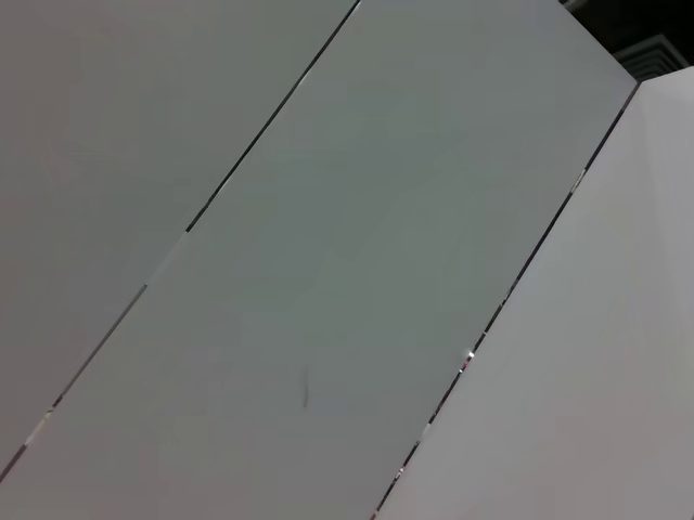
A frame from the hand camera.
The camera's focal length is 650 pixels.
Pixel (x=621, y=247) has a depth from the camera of 73.3 centimetres.
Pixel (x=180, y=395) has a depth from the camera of 71.1 centimetres.
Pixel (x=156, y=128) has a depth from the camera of 69.9 centimetres.
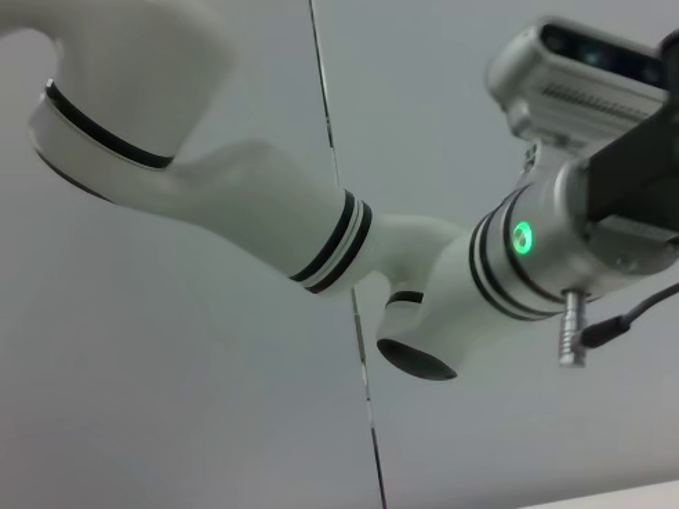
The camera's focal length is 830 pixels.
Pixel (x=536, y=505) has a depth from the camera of 79.7 centimetres.
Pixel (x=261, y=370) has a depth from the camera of 77.6 centimetres.
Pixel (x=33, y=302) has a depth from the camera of 75.8 centimetres.
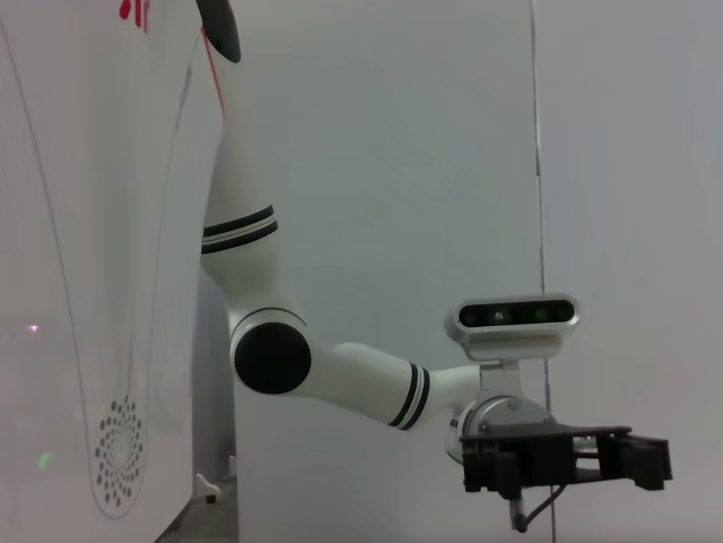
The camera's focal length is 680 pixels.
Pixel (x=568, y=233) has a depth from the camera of 80.5 centimetres.
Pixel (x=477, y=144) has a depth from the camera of 81.2 centimetres.
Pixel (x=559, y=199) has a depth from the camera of 80.4 centimetres.
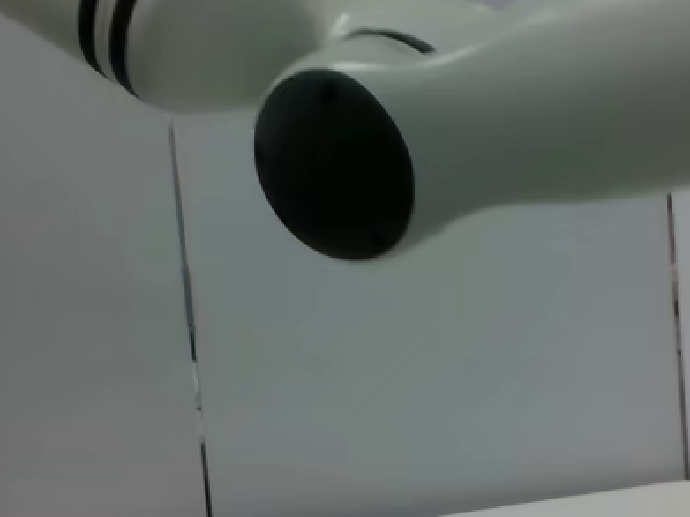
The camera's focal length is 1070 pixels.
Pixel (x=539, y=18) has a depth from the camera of 27.1 centimetres.
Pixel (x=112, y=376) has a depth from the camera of 75.5 centimetres.
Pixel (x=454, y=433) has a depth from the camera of 82.1 centimetres.
